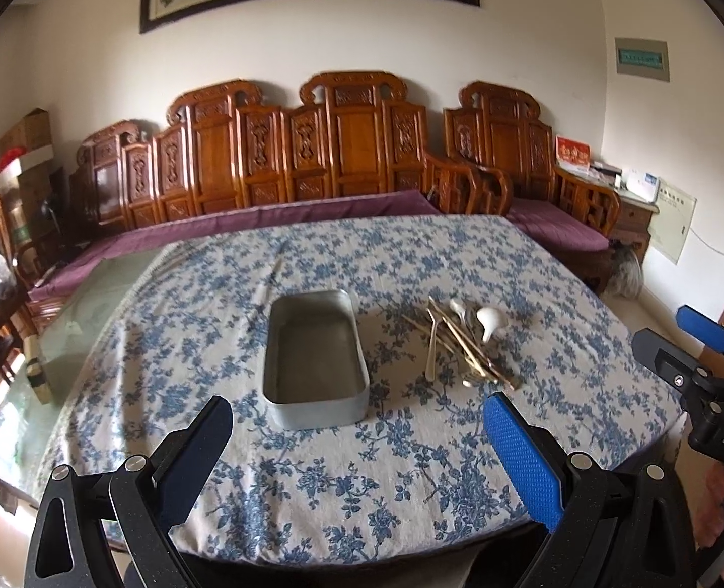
> Give the depth of the point at <274, 87> relative to the camera. Measure in cm. Don't use digits.
One hundred twenty-four centimetres
> Give me the direct distance from the point at <592, 226> to the point at <549, 239>. Measure in cm. Don't use digits.
Forty-nine centimetres
> Depth to the point at <549, 239>, please. Measure in cm. Don't use digits.
One hundred four centimetres
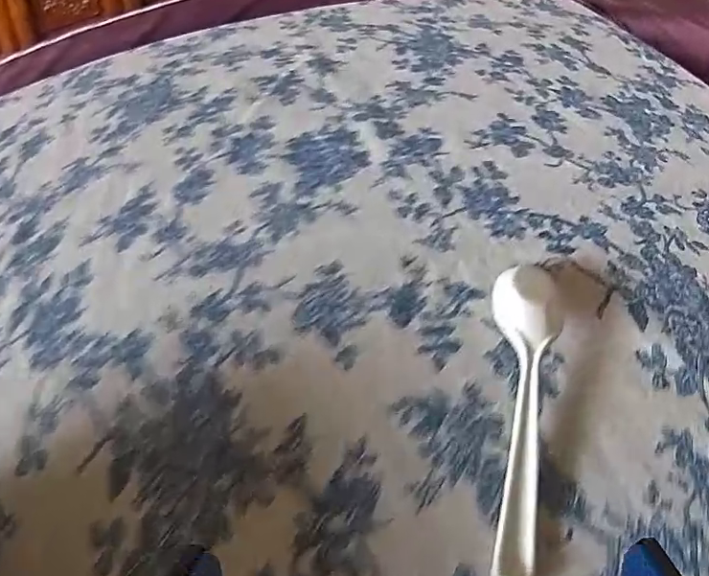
> Give the depth of the point at <394, 285> relative to the camera. Measure in cm. Don't use digits.
Twenty-six centimetres
> Give me the direct distance from the point at <394, 285> to the point at <40, 255>. Measure in cm. Don't use digits.
Twenty centimetres
> Depth to the point at <361, 311>, please. Measure in cm. Don't use digits.
Twenty-five centimetres
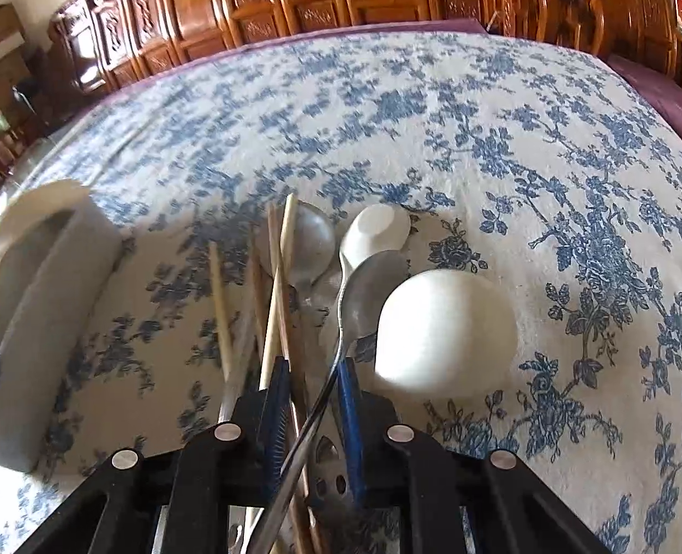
> Give the depth of the point at <224, 321> relative to the camera. Measure in cm. Don't use digits.
Sixteen centimetres
> Give me the direct distance from the point at <55, 97> to the point at <224, 321>. Measure in cm. Don't use digits.
Two hundred three centimetres
> Depth to the point at <187, 390>, please. Measure in cm. Don't use digits.
Fifteen centimetres
